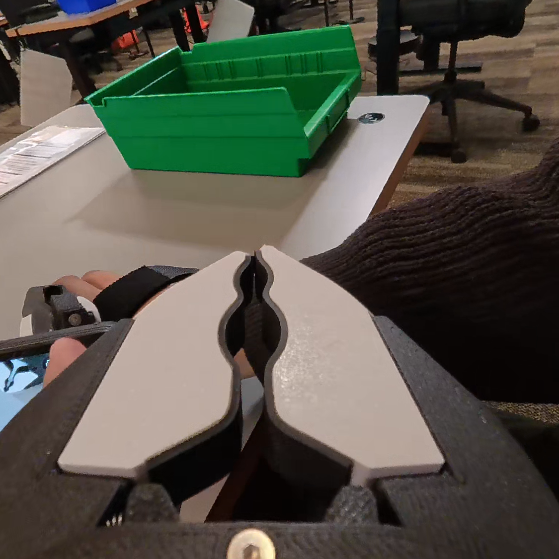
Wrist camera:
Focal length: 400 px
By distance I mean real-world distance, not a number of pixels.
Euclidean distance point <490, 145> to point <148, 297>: 196.4 cm
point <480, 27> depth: 151.2 cm
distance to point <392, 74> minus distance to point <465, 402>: 160.5 cm
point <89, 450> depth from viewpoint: 6.4 cm
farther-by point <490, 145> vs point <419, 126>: 129.2 cm
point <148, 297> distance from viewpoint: 21.0 cm
